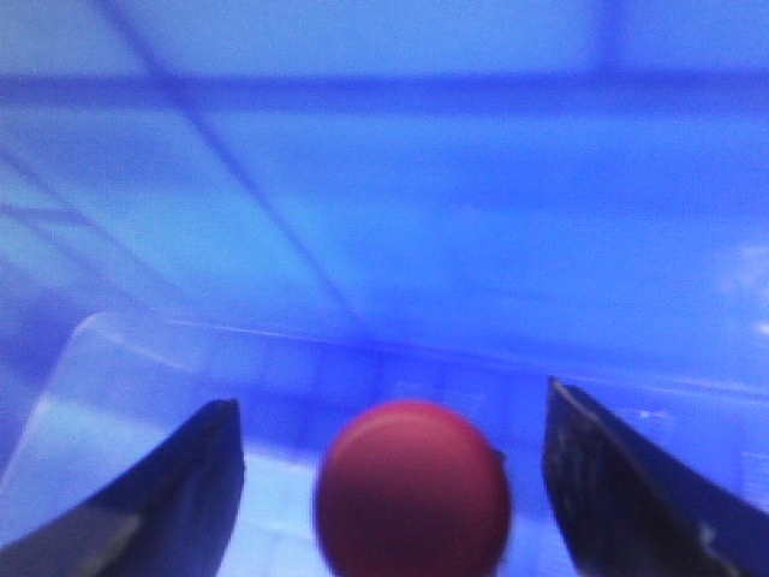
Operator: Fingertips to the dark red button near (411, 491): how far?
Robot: 1.2 centimeters.
